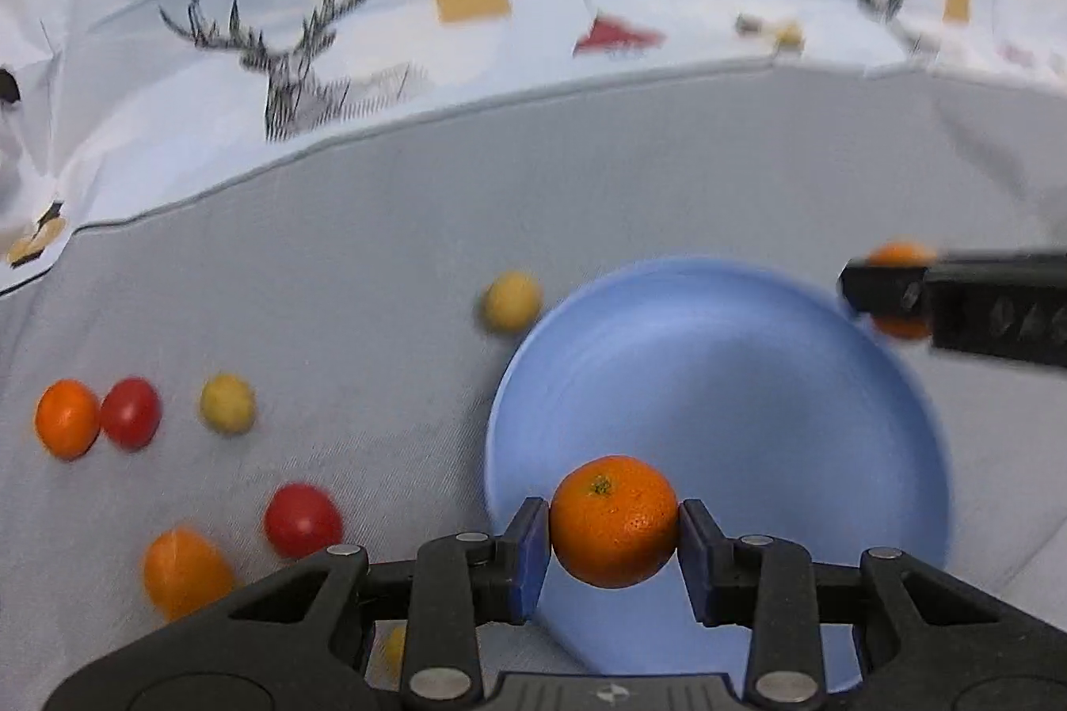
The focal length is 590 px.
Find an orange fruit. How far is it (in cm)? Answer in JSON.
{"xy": [613, 511], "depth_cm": 13.5}
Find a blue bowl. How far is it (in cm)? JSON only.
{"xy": [736, 378], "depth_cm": 26.9}
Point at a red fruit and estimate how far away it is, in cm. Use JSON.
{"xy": [300, 521], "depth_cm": 18.9}
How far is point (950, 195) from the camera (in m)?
0.38
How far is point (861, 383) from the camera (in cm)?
27.0
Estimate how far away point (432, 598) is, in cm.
7.9
